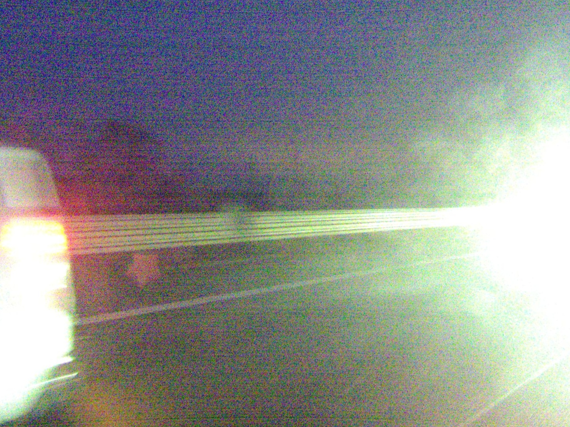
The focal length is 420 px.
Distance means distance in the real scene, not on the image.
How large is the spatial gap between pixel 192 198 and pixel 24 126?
1729 inches

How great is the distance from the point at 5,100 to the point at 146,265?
7.25m

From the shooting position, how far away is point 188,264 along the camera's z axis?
910 centimetres

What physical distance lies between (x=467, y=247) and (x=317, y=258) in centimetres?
519

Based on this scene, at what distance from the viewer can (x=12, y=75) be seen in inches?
84.7

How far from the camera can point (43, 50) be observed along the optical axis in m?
2.20

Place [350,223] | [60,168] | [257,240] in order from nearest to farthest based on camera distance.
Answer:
[60,168] → [257,240] → [350,223]

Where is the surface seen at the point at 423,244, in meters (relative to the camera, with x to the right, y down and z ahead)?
(4.31, 0.94, 13.19)

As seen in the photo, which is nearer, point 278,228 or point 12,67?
point 12,67

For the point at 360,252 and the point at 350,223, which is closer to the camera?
the point at 360,252

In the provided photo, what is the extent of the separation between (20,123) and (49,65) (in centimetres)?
36

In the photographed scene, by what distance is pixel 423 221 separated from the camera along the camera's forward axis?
52.7ft

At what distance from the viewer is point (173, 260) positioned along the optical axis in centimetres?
940

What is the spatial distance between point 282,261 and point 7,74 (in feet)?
26.1

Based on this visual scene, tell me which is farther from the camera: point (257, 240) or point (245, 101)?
point (257, 240)

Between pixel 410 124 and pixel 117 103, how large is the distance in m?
1.88

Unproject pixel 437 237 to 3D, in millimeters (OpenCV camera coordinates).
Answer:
(5666, 834, 15669)

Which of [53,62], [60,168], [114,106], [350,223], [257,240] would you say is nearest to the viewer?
[53,62]

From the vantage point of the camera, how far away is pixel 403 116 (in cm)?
268

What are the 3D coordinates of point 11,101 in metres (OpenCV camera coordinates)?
(-1.48, -0.59, 2.21)

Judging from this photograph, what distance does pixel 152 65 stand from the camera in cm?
248

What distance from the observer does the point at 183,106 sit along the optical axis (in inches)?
92.6

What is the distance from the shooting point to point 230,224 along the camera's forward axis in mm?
10273
